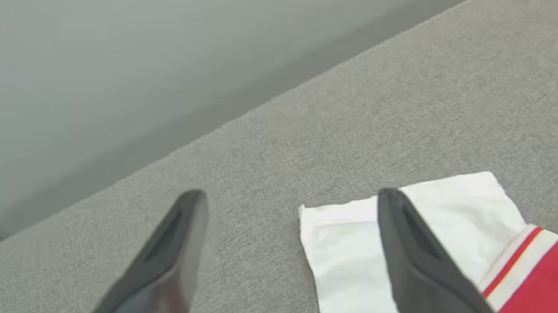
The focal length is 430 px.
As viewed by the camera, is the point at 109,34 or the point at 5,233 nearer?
the point at 109,34

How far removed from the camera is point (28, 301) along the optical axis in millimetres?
294

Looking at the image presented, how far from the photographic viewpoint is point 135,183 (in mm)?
350

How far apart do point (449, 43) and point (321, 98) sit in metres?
0.124

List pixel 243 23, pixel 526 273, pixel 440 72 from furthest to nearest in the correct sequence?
pixel 243 23 → pixel 440 72 → pixel 526 273

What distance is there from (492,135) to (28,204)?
60.2 centimetres

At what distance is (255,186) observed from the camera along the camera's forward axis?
315 mm

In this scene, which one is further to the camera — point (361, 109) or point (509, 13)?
point (509, 13)

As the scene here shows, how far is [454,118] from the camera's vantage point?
1.056 feet

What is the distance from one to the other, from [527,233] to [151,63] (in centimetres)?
43.2

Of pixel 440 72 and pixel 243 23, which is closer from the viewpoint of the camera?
pixel 440 72

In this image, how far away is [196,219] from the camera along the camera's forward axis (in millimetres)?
95

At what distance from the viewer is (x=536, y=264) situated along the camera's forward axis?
0.246 metres

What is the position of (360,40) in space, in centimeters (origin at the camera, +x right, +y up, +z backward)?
(12.3, 17.5, -64.9)

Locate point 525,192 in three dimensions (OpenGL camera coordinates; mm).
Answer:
(161, -24, -278)

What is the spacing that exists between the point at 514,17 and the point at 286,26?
0.276 m

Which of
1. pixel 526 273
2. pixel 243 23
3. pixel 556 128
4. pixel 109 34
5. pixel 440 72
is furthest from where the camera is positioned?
pixel 243 23

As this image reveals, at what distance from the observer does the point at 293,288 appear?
0.265 meters

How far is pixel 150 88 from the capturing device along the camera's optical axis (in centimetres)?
54.6

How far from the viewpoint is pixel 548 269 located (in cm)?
24.6

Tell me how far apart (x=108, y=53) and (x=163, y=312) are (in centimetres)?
46.1

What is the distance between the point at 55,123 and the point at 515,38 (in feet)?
1.648

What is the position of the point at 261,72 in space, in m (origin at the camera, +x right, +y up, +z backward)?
(-0.024, 0.120, -0.610)
